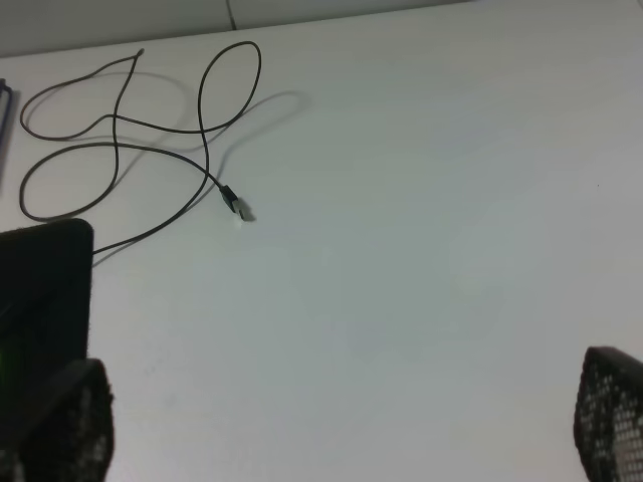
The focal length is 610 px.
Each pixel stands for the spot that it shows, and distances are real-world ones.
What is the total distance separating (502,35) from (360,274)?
0.32 m

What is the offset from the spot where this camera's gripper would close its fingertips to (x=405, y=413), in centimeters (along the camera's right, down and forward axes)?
(4.8, 7.6, 25.8)

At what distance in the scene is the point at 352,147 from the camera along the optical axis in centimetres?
53.1

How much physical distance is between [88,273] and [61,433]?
15.01 inches

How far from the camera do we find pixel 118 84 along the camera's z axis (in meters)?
0.61

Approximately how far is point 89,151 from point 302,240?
224 millimetres

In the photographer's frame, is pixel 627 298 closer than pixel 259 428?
No

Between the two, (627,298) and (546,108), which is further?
(546,108)

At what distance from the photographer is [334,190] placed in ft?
1.64

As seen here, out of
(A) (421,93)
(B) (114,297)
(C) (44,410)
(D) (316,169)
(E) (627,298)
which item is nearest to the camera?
(C) (44,410)

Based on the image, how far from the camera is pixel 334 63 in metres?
0.61

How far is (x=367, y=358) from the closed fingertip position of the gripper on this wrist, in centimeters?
28.8

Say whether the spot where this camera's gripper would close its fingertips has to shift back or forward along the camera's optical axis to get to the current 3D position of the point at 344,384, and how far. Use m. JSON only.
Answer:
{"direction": "forward", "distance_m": 0.273}

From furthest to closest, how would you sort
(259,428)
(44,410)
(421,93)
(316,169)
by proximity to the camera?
(421,93), (316,169), (259,428), (44,410)

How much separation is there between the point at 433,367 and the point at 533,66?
1.087 ft

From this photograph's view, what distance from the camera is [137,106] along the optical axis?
586 mm

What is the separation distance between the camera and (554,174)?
0.49 m

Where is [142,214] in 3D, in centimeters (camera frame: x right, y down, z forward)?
(-14.8, -2.2, 49.9)

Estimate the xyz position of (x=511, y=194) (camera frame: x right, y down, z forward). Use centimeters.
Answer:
(14.8, -3.7, 48.4)

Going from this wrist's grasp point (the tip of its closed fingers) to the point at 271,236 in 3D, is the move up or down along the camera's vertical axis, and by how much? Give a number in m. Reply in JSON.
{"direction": "up", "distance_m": 0.034}

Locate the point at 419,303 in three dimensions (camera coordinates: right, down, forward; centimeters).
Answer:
(6.7, 4.3, 42.7)

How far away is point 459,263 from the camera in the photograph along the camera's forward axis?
445 millimetres

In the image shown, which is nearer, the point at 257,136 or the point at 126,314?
the point at 126,314

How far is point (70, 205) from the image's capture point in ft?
1.68

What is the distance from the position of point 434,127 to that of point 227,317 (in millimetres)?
250

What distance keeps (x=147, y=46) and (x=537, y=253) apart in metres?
0.45

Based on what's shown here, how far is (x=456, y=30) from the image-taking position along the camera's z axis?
624 millimetres
